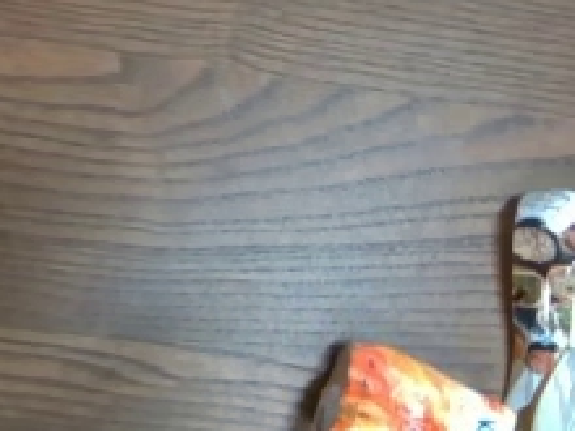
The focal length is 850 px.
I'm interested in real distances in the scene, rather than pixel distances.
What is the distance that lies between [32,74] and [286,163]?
0.116 metres

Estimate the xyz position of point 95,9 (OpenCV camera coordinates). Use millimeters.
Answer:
(-84, -90, 364)

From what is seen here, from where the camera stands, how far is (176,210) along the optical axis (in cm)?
36.2

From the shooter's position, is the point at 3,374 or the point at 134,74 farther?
the point at 134,74

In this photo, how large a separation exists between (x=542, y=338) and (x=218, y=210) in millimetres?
146

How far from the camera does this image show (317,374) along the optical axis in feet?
1.200

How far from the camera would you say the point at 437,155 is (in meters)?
0.386

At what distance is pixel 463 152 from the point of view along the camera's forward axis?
389mm

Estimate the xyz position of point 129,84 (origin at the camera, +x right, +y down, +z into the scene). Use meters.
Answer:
(-0.069, -0.056, 0.364)

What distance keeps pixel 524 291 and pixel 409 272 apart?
1.90 inches

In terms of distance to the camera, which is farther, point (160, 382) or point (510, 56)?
point (510, 56)

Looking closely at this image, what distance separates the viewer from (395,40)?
15.29 inches

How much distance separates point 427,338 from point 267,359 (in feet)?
0.233

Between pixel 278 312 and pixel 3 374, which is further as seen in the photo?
pixel 278 312

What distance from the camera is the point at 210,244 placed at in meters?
0.363

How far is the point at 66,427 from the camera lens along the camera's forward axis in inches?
13.53

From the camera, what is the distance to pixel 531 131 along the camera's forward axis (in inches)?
15.58

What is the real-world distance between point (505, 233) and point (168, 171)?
0.152 m

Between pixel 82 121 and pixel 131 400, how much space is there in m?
0.121

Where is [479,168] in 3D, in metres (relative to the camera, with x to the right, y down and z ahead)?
(0.084, -0.021, 0.389)

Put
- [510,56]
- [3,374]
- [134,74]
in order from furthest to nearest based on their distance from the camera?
1. [510,56]
2. [134,74]
3. [3,374]

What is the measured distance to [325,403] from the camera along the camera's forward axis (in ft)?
1.117

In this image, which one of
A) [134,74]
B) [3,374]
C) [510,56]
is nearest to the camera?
[3,374]
